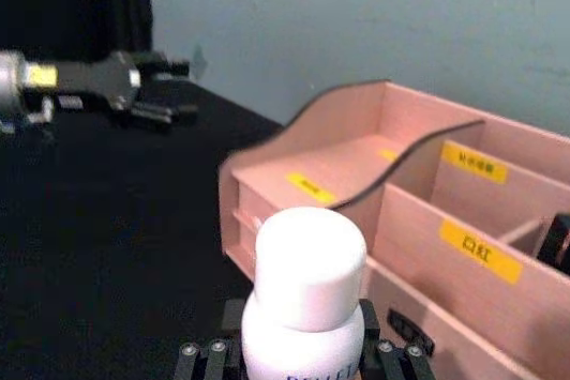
- How wide does the lid measure?
- 1.2 inches
- Compute the depth of the lid in camera coordinates.
- 4.7 inches
